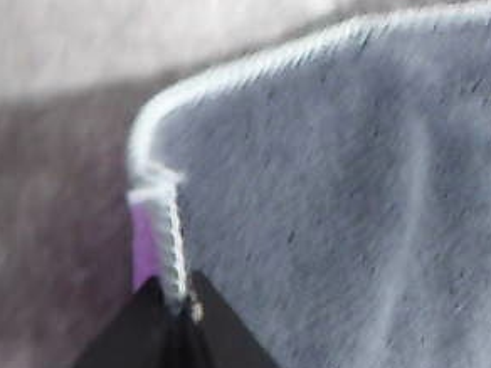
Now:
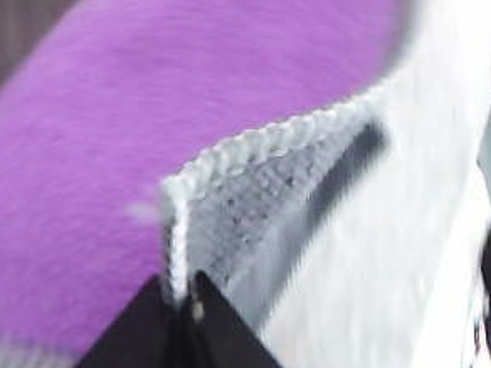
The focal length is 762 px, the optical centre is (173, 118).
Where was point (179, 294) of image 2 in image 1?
on the gripper
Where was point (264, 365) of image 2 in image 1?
on the gripper
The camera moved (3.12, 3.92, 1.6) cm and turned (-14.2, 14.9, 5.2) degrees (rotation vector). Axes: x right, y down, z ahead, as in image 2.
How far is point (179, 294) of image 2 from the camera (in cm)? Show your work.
Same point in image 1: it moves with the camera, so can't triangulate
Depth ≈ 11.4 cm
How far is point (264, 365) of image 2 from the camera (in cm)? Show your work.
Same point in image 1: it moves with the camera, so can't triangulate
Depth ≈ 9.4 cm
